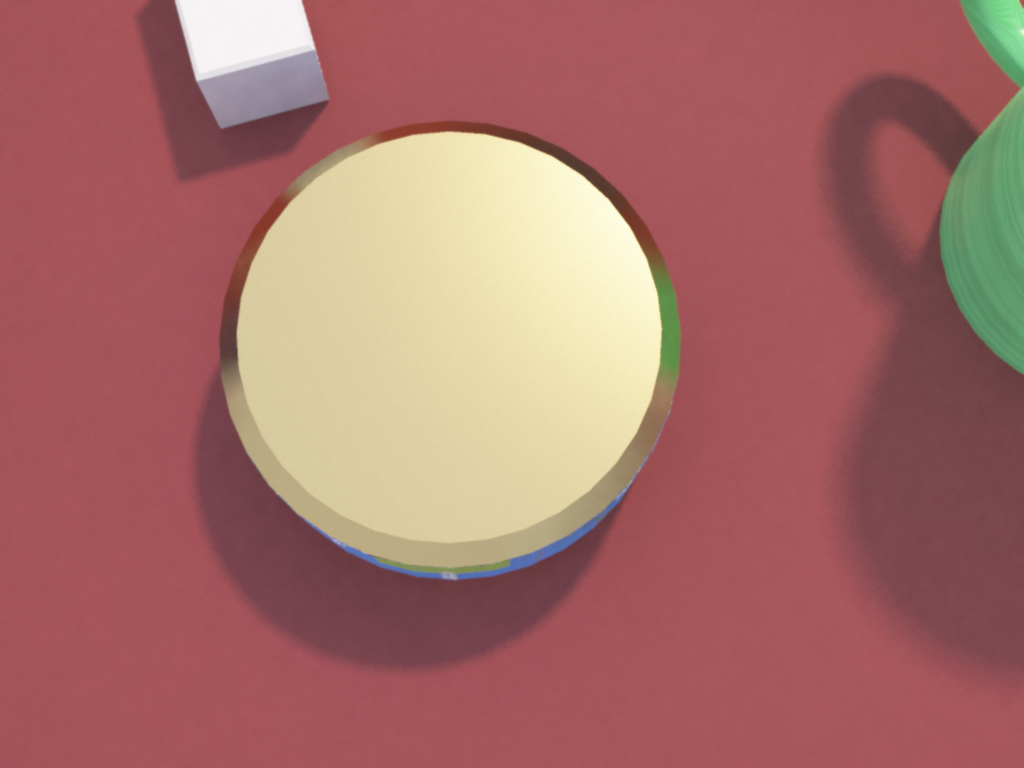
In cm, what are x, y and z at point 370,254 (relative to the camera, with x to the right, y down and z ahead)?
(-2.6, -2.4, 25.0)

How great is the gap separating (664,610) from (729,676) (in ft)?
0.059

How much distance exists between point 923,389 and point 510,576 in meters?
0.093

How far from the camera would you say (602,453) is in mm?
243

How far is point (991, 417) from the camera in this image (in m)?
0.280

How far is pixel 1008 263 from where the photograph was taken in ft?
0.843

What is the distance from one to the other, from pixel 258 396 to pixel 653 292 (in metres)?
0.074

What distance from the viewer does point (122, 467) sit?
0.908 ft

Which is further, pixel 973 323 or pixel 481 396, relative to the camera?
pixel 973 323

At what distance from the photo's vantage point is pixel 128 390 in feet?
0.920

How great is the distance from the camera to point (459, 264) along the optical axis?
9.84 inches

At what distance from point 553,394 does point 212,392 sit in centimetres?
7.8

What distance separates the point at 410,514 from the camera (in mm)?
240

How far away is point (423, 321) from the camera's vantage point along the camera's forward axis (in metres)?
0.248

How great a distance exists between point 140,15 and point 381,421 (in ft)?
0.388

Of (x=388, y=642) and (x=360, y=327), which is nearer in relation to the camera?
(x=360, y=327)

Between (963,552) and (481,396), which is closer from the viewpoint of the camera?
(481,396)

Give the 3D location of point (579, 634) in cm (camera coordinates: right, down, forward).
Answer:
(1.3, 5.0, 27.0)

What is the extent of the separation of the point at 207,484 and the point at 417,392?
58 millimetres

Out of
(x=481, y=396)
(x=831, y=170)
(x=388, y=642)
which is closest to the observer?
(x=481, y=396)

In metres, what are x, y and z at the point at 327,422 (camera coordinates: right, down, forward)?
(-0.033, 0.007, 0.243)

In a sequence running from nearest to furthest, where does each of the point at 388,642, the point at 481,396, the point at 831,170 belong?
the point at 481,396
the point at 388,642
the point at 831,170

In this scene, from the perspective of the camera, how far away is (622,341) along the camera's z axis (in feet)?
0.810
